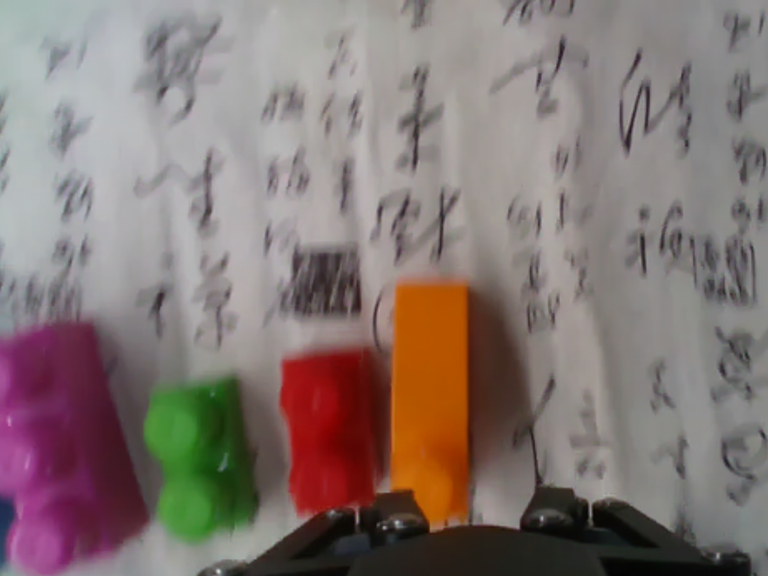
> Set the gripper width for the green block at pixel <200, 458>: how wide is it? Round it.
Somewhere near 3cm.
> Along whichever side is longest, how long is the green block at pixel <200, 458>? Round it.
Around 6cm, longest side.
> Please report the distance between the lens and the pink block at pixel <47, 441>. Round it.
Roughly 29cm.
